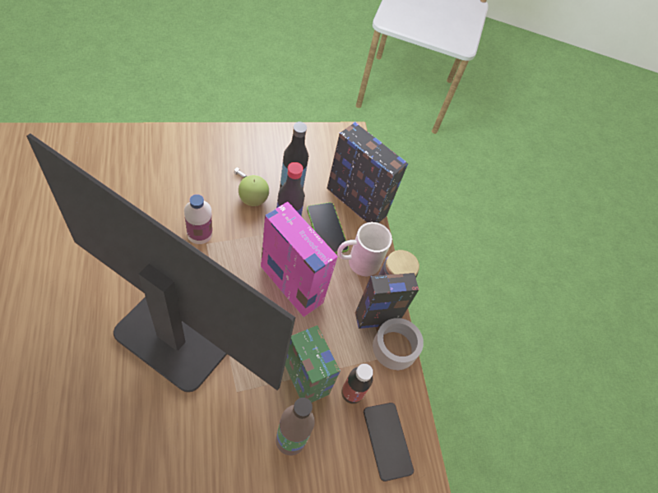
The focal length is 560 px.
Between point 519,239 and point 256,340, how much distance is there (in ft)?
5.785

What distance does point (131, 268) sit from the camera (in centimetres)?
103.2

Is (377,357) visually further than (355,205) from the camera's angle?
No

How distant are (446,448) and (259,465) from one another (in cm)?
100.8

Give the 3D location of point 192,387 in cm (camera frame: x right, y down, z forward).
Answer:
(-27.3, 28.1, 112.0)

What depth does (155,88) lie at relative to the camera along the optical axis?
255.1cm

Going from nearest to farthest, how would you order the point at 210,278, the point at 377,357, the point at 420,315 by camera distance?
the point at 210,278, the point at 377,357, the point at 420,315

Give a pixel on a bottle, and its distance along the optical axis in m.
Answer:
[295,427], 0.953 m

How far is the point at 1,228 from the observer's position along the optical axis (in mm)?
1253

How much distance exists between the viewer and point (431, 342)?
6.849 ft

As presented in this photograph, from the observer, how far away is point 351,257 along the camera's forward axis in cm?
130.7

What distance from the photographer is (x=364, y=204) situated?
1363 mm

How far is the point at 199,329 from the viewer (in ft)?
3.455

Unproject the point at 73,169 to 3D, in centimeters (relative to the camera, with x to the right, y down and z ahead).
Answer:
(-38.7, -11.6, 85.2)

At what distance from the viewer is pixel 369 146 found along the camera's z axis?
1.258 m

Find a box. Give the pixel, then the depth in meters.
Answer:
[365, 173], 1.289 meters

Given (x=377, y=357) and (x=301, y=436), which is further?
(x=377, y=357)

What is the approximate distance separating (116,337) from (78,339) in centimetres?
7.6

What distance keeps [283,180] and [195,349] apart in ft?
1.483
